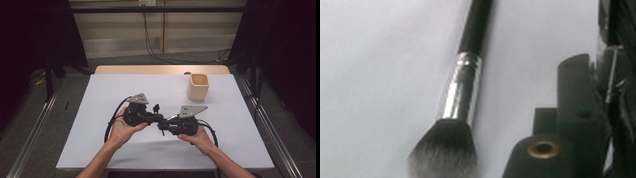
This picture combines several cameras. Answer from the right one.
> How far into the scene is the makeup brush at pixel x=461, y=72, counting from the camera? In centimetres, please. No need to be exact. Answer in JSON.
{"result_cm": 25}
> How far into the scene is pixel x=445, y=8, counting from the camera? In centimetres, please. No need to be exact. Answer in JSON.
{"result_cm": 30}
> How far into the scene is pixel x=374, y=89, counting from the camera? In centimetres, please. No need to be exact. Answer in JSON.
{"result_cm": 26}
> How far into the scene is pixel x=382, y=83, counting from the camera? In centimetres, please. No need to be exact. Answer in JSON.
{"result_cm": 26}
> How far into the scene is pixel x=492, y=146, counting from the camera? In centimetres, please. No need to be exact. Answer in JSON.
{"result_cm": 24}
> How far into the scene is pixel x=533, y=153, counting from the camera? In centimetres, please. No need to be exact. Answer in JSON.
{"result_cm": 7}
